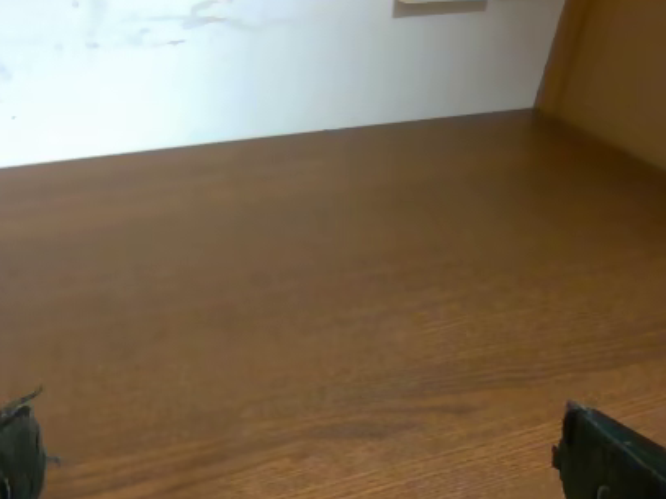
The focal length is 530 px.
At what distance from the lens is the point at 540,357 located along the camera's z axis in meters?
0.341

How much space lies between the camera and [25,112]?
1.695ft

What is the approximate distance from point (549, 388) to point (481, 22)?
48.4 cm

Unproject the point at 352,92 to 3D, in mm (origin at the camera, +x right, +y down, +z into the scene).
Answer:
(23, -189, 635)

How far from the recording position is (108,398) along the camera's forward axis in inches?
11.64

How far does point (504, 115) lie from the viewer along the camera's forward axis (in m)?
0.722

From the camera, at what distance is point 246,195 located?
50.3cm

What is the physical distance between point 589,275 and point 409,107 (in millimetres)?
340

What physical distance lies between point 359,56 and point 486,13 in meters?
0.168

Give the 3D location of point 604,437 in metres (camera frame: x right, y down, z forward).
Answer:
(0.042, 0.029, 0.084)

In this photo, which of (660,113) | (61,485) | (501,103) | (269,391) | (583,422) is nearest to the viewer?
(583,422)

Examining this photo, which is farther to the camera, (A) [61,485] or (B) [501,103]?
(B) [501,103]

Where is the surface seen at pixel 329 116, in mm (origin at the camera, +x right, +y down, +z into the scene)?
(-5, -161, 642)

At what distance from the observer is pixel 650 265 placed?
17.05 inches

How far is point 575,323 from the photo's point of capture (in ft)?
1.217

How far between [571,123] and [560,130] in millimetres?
32

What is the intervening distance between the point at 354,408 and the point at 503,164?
38.2 cm

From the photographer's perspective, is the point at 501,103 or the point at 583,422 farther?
the point at 501,103

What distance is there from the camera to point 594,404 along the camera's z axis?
311 millimetres

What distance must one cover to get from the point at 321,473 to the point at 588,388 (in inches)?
6.63

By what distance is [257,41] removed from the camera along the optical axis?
0.562m

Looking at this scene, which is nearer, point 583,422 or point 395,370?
point 583,422

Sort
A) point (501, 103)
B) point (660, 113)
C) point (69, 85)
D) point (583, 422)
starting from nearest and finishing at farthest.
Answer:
point (583, 422), point (69, 85), point (660, 113), point (501, 103)
